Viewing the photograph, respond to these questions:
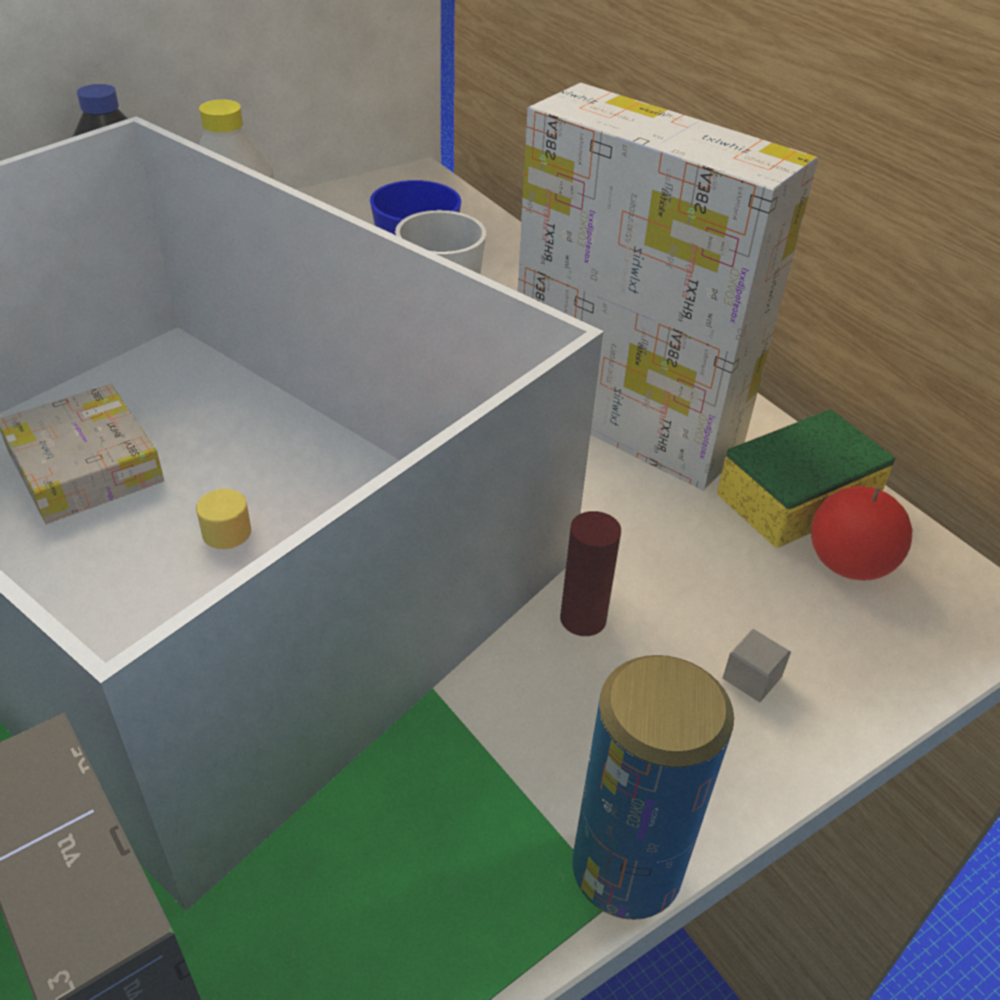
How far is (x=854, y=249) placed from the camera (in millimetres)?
705

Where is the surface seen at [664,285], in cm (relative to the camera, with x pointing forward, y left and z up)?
(62.2, -10.2, 13.3)

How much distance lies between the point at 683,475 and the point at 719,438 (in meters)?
0.04

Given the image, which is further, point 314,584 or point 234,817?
point 234,817

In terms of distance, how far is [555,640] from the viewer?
589 millimetres

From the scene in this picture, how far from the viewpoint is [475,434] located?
467 millimetres

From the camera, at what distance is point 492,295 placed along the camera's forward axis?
55.3cm

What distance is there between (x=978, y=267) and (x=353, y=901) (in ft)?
1.71

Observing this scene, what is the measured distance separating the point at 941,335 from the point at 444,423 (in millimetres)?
337

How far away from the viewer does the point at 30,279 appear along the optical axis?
68.9 centimetres

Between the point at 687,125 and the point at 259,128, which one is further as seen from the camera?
the point at 259,128

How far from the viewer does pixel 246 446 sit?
2.302 feet

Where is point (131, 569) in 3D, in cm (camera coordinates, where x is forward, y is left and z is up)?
(61.2, 22.4, -4.2)

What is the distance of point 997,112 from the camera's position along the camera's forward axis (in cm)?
58.5

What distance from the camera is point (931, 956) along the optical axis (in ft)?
4.29

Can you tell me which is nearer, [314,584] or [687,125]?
[314,584]

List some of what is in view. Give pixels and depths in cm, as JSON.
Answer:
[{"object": "sponge", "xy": [799, 473], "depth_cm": 64.6}, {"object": "cylinder", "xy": [223, 518], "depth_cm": 61.2}]

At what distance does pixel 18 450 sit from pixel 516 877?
1.371 feet
